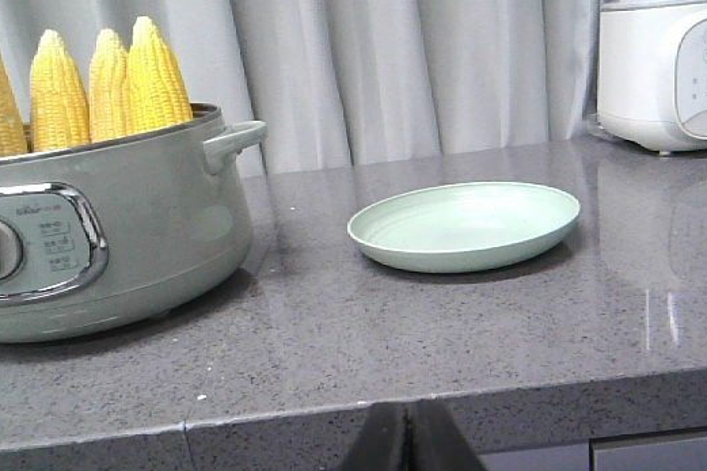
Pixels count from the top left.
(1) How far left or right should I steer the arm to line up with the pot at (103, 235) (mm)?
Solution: Left 195 millimeters.
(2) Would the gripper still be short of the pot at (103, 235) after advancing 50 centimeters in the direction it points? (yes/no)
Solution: No.
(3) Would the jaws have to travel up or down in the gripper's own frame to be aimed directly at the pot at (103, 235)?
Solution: Down.
